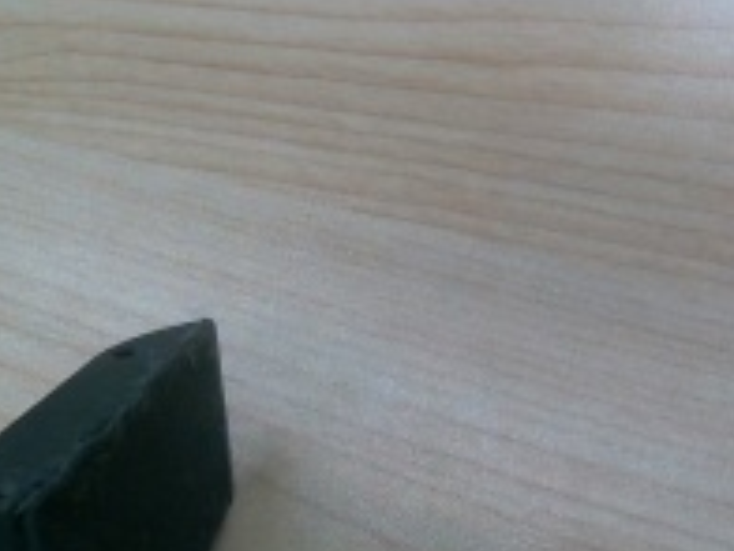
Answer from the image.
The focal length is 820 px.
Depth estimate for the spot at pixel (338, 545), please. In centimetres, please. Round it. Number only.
10
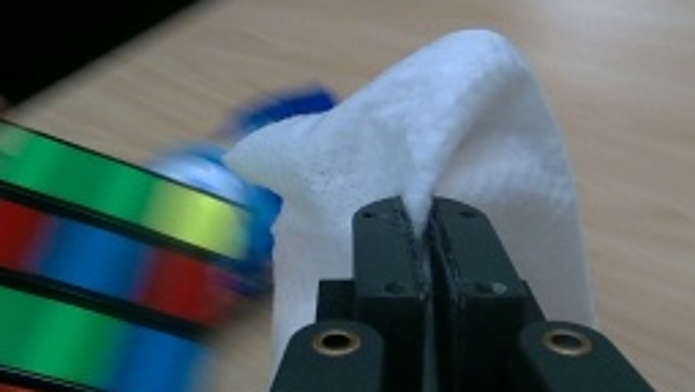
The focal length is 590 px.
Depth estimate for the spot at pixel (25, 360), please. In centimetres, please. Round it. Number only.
13
